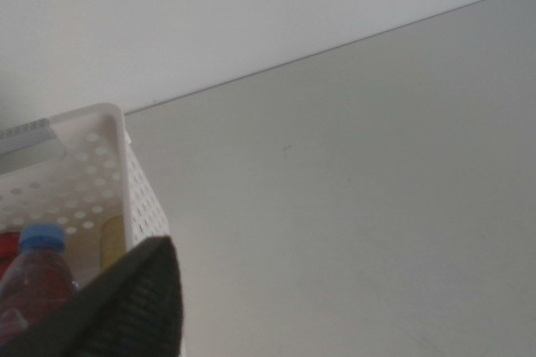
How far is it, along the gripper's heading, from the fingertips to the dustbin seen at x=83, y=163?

Estimated 35.1 cm.

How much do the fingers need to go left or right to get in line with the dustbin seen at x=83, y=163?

My estimate is 22.2 cm to the left.

